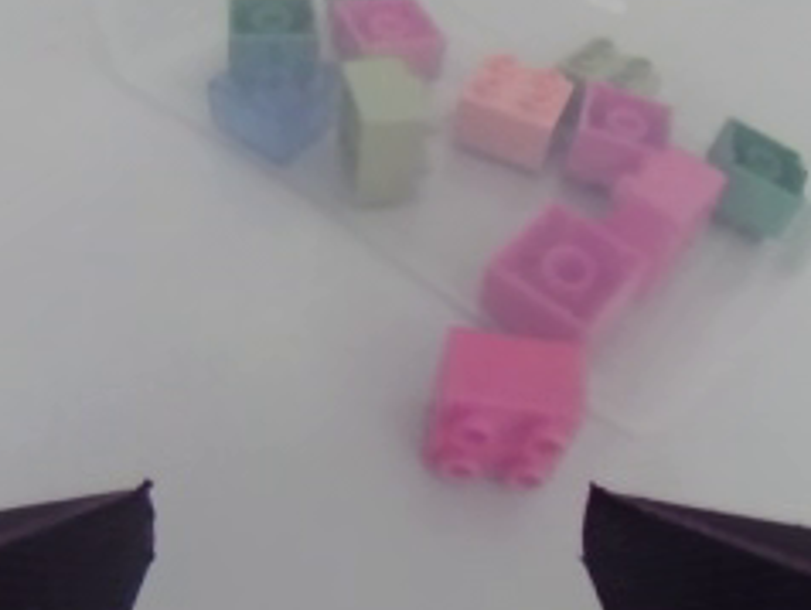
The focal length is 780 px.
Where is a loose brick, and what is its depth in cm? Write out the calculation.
Position in the image: (506, 400)
Endpoints: (429, 398), (581, 421)
Span in pixels = √((581 − 429)² + (421 − 398)²) = 154 px
True span ≈ 3.3 cm
Depth = focal length × true span ÷ span in pixels = 780 × 3.3 ÷ 154 = 16.7 cm
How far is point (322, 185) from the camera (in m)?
0.235
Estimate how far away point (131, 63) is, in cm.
25.3
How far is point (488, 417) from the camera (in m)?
0.163
